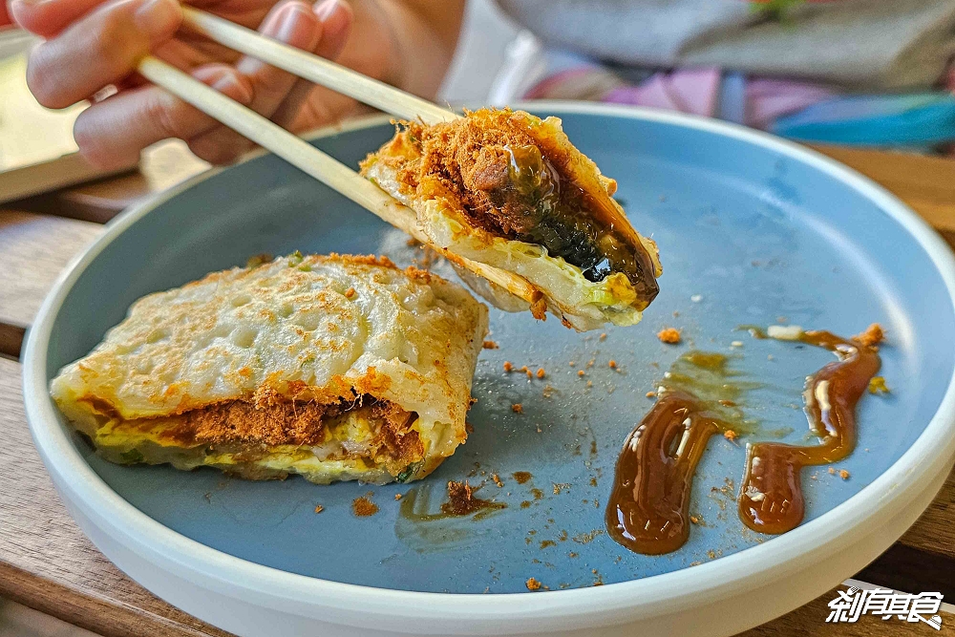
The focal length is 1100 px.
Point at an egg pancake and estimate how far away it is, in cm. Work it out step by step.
Location: (287, 371)
Edge pixels: (51, 391), (475, 356)
Apparent size = sqrt((475 - 51)**2 + (391 - 356)**2) = 425 px
Physical size ~ 9.2 cm
Distance from the camera = focal length * physical size / apparent size = 1100 * 9.2 / 425 = 23.8 cm
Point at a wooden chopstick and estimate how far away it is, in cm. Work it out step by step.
Location: (315, 164)
Edge pixels: (140, 61), (539, 299)
Apparent size = sqrt((539 - 140)**2 + (299 - 61)**2) = 465 px
Physical size ~ 11.2 cm
Distance from the camera = focal length * physical size / apparent size = 1100 * 11.2 / 465 = 26.5 cm
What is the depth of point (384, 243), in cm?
31.3
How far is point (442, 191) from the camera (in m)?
0.23
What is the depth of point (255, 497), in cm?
22.9
